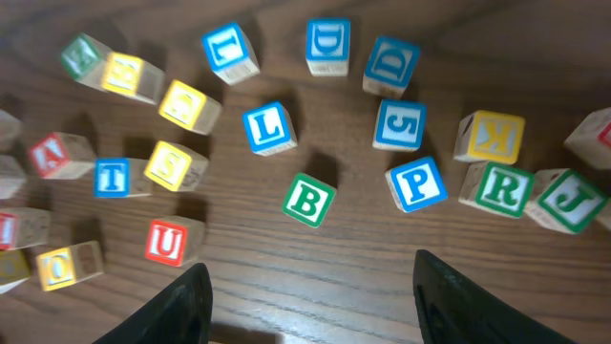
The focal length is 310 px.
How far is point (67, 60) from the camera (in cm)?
25.3
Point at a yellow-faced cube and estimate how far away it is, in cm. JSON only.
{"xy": [491, 130], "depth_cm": 20.0}
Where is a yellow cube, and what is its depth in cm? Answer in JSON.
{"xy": [177, 166], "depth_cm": 23.4}
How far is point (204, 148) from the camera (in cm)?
26.2
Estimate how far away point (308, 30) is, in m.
0.22
